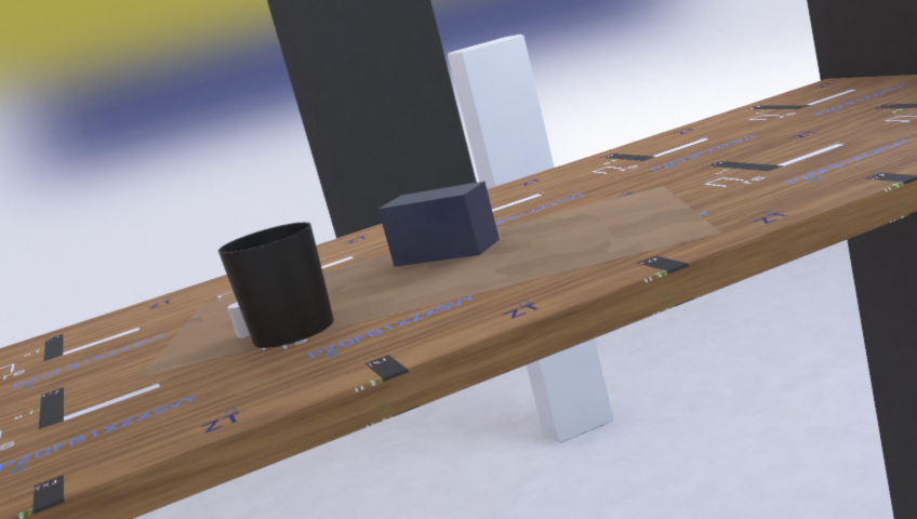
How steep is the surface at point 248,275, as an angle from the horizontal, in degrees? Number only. 87
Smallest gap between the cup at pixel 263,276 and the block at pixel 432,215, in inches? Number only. 5.2
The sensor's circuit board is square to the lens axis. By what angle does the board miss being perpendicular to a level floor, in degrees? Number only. 13
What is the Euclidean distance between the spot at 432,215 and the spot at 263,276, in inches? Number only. 8.4
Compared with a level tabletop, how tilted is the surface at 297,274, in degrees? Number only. 87
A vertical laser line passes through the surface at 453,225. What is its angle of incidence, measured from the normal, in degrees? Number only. 90
